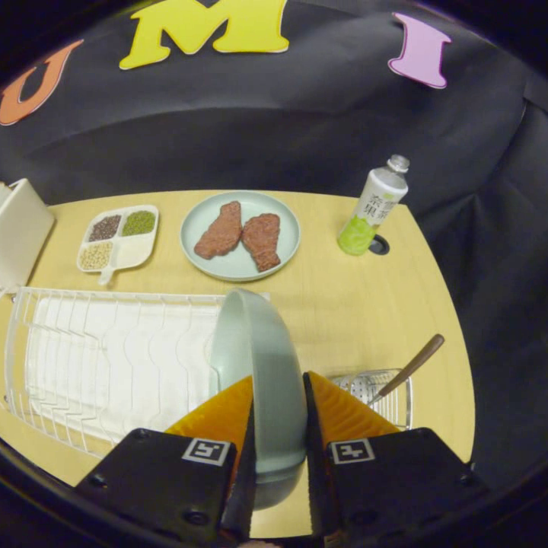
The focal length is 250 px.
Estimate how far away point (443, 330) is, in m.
0.375
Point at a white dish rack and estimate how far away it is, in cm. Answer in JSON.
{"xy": [110, 374], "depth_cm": 26.0}
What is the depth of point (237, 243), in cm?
41.2
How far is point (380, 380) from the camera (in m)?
0.310
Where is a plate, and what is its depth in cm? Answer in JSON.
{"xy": [232, 267], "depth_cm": 39.1}
